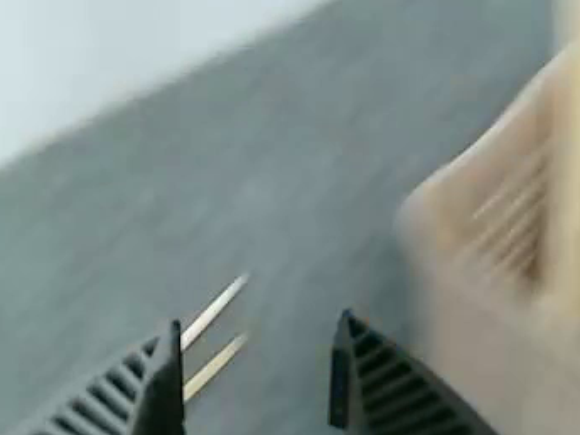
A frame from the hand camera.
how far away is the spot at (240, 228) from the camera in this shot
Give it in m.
I'd say 0.390 m.
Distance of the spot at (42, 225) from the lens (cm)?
Around 41.4 cm.
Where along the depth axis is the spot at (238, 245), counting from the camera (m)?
I'd say 0.384 m.
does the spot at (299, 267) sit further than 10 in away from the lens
Yep.
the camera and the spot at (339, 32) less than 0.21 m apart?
Nope.
